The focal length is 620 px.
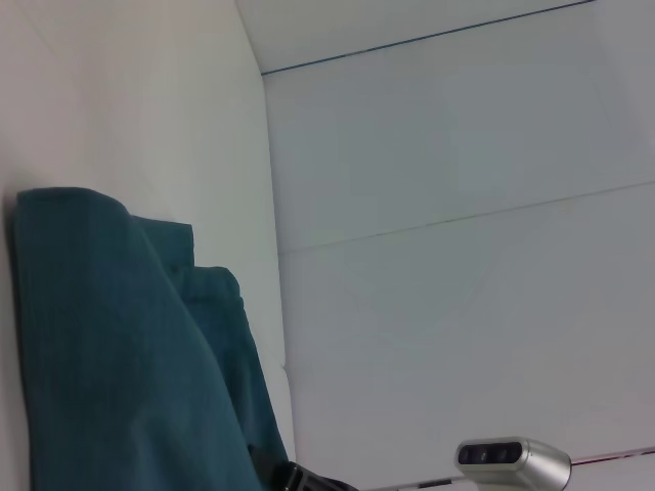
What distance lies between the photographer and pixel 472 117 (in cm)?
103.7

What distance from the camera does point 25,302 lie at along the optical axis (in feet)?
0.953

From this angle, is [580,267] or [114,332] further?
[580,267]

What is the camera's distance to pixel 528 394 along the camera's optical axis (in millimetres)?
813

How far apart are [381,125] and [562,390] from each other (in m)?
0.518

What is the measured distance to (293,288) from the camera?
96.7 centimetres

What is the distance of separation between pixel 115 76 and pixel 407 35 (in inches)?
30.43

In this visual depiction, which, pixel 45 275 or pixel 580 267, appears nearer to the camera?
pixel 45 275

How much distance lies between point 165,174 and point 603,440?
610 millimetres

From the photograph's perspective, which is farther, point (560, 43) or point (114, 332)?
point (560, 43)

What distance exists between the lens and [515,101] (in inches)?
40.60

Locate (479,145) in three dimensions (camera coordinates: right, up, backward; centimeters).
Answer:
(25.6, 16.7, -100.7)

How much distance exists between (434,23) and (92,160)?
857 mm

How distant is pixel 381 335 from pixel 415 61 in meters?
0.517

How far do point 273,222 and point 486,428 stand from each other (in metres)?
0.452

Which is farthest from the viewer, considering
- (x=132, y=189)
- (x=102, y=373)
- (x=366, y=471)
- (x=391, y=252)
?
(x=391, y=252)

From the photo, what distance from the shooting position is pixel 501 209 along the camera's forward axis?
0.946 m

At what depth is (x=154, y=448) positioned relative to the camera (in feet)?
0.953

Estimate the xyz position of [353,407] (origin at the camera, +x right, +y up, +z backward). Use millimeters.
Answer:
(45, -217, -858)

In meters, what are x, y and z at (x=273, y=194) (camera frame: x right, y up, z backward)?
(-0.080, 0.093, -1.059)

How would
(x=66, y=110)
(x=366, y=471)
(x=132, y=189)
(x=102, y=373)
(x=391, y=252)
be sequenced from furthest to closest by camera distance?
(x=391, y=252), (x=366, y=471), (x=132, y=189), (x=66, y=110), (x=102, y=373)

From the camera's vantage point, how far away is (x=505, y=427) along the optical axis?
800 millimetres

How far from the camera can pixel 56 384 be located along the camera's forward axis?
0.287 m
